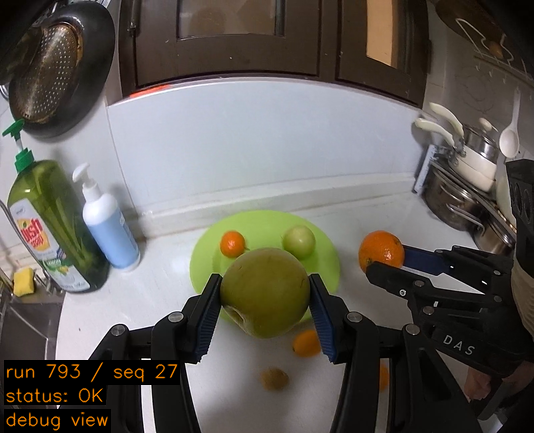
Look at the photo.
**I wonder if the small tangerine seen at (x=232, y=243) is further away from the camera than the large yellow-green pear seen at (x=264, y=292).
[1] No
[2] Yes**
2

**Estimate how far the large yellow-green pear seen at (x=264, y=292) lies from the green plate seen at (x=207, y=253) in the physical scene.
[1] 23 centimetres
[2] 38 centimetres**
1

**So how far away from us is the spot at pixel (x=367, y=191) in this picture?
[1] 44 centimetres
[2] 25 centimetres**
1

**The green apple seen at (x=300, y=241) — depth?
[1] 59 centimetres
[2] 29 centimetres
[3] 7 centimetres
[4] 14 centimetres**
2

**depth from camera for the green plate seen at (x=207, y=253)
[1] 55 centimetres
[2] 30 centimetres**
2

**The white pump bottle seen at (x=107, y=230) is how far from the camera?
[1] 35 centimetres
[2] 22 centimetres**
2

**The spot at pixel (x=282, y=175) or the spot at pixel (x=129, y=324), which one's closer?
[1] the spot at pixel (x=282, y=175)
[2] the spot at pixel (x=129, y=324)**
2

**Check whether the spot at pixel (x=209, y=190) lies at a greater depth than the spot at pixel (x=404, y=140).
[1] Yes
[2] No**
2

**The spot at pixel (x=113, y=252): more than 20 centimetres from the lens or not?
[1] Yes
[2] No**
1

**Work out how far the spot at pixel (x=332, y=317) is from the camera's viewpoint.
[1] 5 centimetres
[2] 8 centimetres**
2

